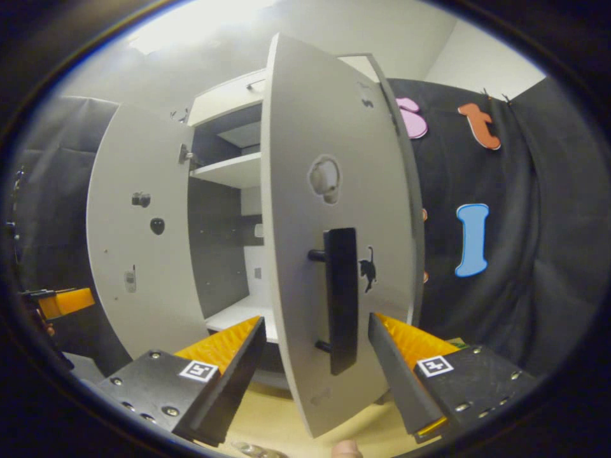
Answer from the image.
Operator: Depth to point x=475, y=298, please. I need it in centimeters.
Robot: 59.6 cm
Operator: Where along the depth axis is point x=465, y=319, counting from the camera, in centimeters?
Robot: 61.4 cm
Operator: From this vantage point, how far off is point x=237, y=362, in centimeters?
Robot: 8.1 cm
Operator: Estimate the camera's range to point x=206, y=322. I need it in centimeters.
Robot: 48.9 cm
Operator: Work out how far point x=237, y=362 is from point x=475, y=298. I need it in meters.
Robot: 0.953 m
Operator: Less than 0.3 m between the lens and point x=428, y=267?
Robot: no
